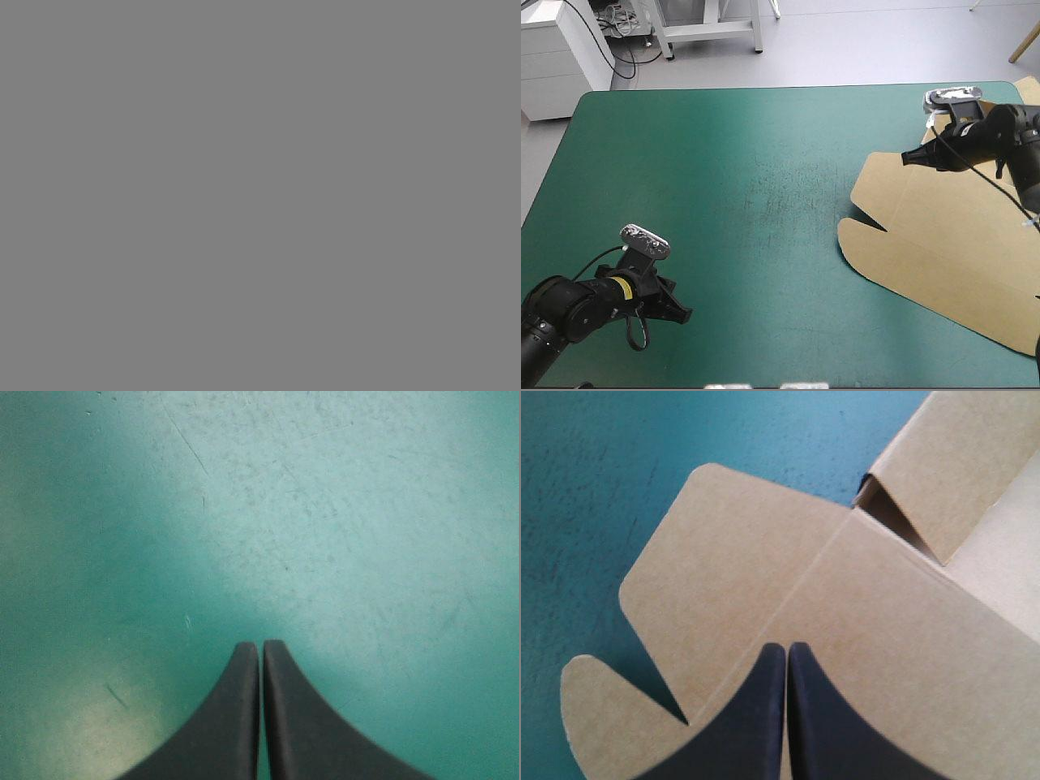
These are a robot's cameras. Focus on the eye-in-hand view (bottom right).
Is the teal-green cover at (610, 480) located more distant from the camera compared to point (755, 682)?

yes

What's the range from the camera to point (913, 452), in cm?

23.0 centimetres

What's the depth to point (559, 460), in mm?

349 millimetres

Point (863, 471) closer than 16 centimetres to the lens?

no

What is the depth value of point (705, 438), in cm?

34.7 centimetres

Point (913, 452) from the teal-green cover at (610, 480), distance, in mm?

248 millimetres

